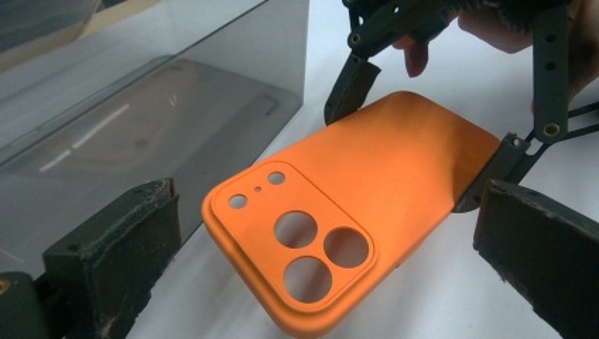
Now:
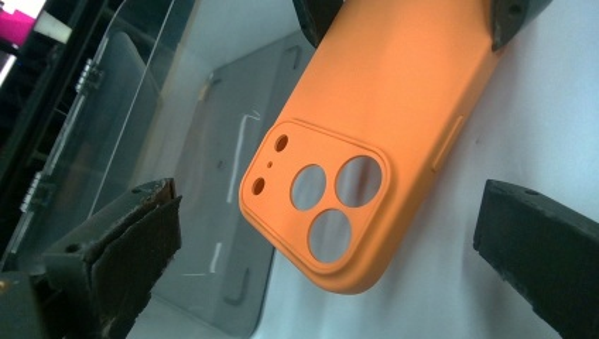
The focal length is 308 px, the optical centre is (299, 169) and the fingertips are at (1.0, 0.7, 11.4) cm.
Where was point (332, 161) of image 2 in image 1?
[327, 220]
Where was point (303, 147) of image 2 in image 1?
[299, 194]
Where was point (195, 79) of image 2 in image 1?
[149, 45]
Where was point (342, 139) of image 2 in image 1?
[340, 207]
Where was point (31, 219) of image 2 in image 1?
out of view
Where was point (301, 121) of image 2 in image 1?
[301, 172]
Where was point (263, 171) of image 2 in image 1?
[248, 191]
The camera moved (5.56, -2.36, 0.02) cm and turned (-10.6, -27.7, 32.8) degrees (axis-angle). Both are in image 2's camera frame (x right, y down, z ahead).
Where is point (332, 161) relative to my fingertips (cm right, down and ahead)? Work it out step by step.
Same point in image 1: (327, 220)
Lens distortion: small
With the camera's turn undone = (327, 220) rotated by (10.6, 27.7, -32.8) degrees = (501, 93)
Disparity in x = 501 - 332 = 169 px
Pixels from centre = 501 - 299 = 202 px
Depth = (focal length * move right - pixels from centre * move ahead) / disparity = (308 * 5.56 - 202 * 0.02) / 169 = (1712.48 - 4.04) / 169 = 1708.44 / 169 = 10.1 cm
Right of the camera = (x - centre x) * depth / focal length = (332 - 299) * 10.1 / 308 = 1.1 cm
Down from the camera = (y - centre y) * depth / focal length = (161 - 169) * 10.1 / 308 = -0.3 cm
Offset = (right, down, depth) - fingertips = (1.1, -0.3, 10.1) - (1.0, 0.7, 11.4) = (0.1, -1.0, -1.3) cm
If I closed now, would that point be between the fingertips? maybe
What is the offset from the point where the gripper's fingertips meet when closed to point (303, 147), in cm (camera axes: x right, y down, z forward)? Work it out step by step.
Same point in image 1: (299, 194)
Lens distortion: small
With the camera's turn undone = (299, 194) rotated by (10.6, 27.7, -32.8) degrees = (451, 88)
Disparity in x = 451 - 303 = 148 px
Pixels from centre = 451 - 299 = 152 px
Depth = (focal length * move right - pixels from centre * move ahead) / disparity = (308 * 5.56 - 152 * 0.02) / 148 = (1712.48 - 3.04) / 148 = 1709.44 / 148 = 11.6 cm
Right of the camera = (x - centre x) * depth / focal length = (303 - 299) * 11.6 / 308 = 0.2 cm
Down from the camera = (y - centre y) * depth / focal length = (147 - 169) * 11.6 / 308 = -0.8 cm
Offset = (right, down, depth) - fingertips = (0.2, -0.8, 11.6) - (1.0, 0.7, 11.4) = (-0.8, -1.5, 0.2) cm
If I closed now, would that point be between the fingertips? maybe
